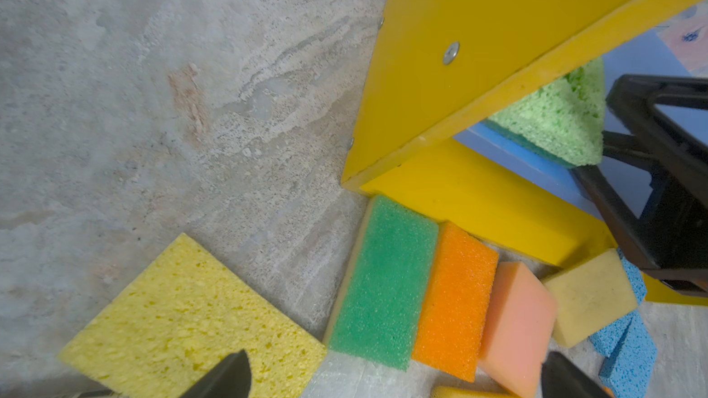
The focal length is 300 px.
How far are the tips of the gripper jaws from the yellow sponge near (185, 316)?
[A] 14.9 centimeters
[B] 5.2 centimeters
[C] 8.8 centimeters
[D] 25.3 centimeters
A
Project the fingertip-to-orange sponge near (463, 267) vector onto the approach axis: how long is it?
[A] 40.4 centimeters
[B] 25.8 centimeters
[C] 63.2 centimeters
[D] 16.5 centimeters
D
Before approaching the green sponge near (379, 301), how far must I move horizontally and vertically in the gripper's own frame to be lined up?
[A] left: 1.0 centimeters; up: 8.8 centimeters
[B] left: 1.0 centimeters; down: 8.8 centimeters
B
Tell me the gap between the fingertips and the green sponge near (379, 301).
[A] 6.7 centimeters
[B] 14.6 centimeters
B
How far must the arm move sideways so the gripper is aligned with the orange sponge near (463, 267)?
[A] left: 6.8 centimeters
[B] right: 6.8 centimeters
B
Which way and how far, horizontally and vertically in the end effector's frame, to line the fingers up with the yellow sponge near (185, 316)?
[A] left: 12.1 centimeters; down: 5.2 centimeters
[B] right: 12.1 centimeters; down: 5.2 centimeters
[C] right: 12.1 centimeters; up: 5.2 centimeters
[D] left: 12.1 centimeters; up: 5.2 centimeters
A
